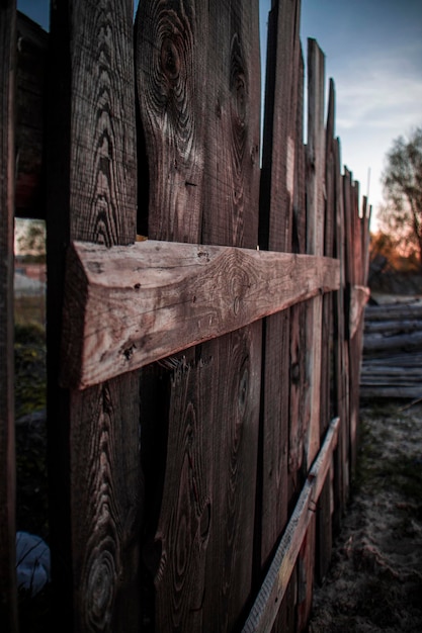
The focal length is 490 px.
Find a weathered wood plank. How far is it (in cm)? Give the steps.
Location: (276, 238)
Edges: (276, 627), (281, 5)
Span in pixels = √((281 - 276)² + (627 - 5)²) = 622 px
True span ≈ 121.1 cm
Depth = focal length × true span / span in pixels = 490 × 121.1 / 622 = 95.4 cm
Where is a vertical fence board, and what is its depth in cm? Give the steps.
Location: (318, 301)
Edges: (298, 629), (318, 47)
Span in pixels = √((318 - 298)² + (629 - 47)²) = 582 px
True span ≈ 153.2 cm
Depth = focal length × true span / span in pixels = 490 × 153.2 / 582 = 129.0 cm
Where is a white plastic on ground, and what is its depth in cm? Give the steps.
Location: (31, 562)
Edges: (27, 532), (35, 595)
Span in pixels = √((35 - 27)² + (595 - 532)²) = 64 px
True span ≈ 15.9 cm
Depth = focal length × true span / span in pixels = 490 × 15.9 / 64 = 121.7 cm
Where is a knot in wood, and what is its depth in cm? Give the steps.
Location: (170, 60)
Edges: (167, 37), (173, 82)
Span in pixels = √((173 - 167)² + (82 - 37)²) = 45 px
True span ≈ 5.6 cm
Depth = focal length × true span / span in pixels = 490 × 5.6 / 45 = 61.0 cm
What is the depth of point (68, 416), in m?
0.507
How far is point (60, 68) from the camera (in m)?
0.499
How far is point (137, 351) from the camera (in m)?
0.539
